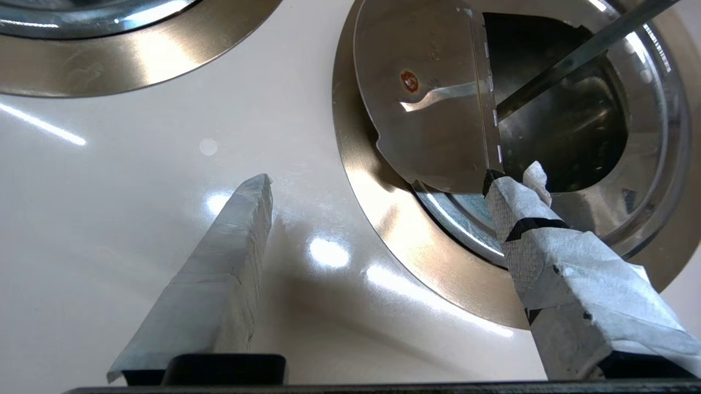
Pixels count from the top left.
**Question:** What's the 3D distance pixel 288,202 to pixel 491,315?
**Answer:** 5.2 inches

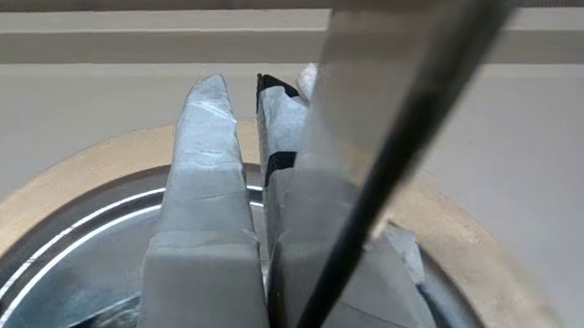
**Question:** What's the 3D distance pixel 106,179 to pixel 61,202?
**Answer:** 0.9 inches

